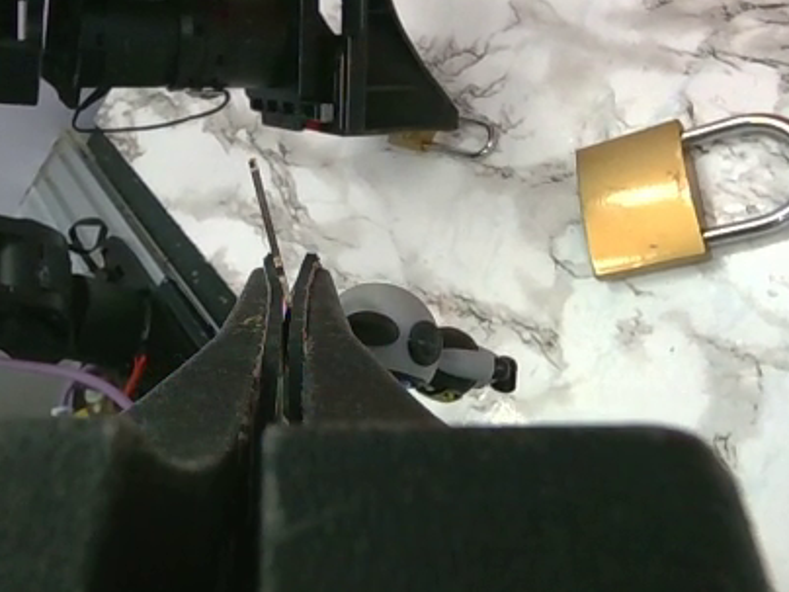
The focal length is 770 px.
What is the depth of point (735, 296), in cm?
32.3
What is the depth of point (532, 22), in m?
0.441
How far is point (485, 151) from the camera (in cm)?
43.5
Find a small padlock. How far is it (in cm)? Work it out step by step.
Position in the image: (637, 180)
Endpoints: (690, 129), (712, 245)
Size in pixels = √((712 - 690)² + (245 - 129)²) = 118 px
Physical size ≈ 5.5 cm
Distance = focal length × physical size / size in pixels = 770 × 5.5 / 118 = 35.9 cm
